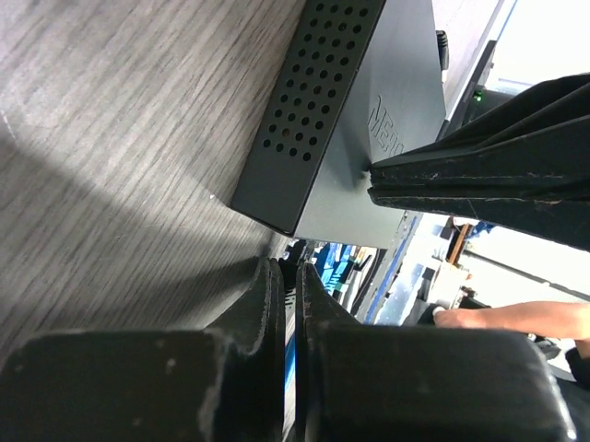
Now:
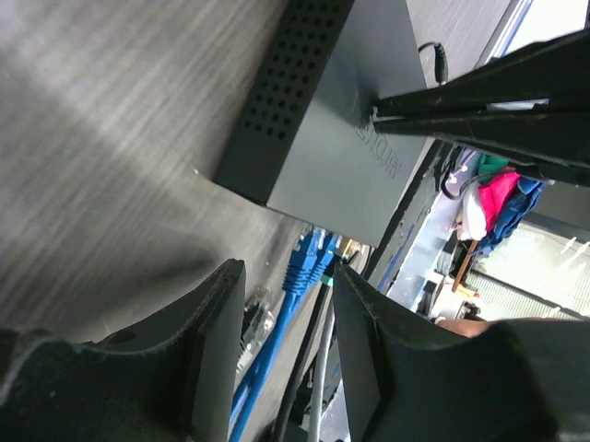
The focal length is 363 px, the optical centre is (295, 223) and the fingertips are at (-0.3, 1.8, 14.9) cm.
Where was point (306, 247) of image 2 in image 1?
[323, 260]
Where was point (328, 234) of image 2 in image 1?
[343, 246]
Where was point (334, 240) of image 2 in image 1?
[348, 250]
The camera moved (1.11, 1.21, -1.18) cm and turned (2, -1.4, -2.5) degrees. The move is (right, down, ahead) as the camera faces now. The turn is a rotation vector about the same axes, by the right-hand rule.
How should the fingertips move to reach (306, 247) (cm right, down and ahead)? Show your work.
Match in image 1: (323, 260)
Lens distortion: small
Without the rotation = (323, 260) rotated by (-2, 1.4, 2.5) degrees = (330, 274)
Parallax in y = 274 − 247 = 27 px
Pixels from centre = 274 − 223 = 51 px
Depth = (focal length × move down − pixels from centre × move ahead) ÷ parallax = (363 × 1.21 − 51 × (-1.18)) ÷ 27 = (439.23 − (-60.18)) ÷ 27 = 499.41 ÷ 27 = 18.5 cm
Right of the camera = (x − centre x) × depth ÷ focal length = (306 − 295) × 18.5 ÷ 363 = 0.6 cm
Down from the camera = (y − centre y) × depth ÷ focal length = (247 − 223) × 18.5 ÷ 363 = 1.2 cm
From the fingertips = (right, down, depth) − fingertips = (0.6, 1.2, 18.5) − (-0.3, 1.8, 14.9) = (0.9, -0.6, 3.6) cm
If I closed now, would that point be between the fingertips? no
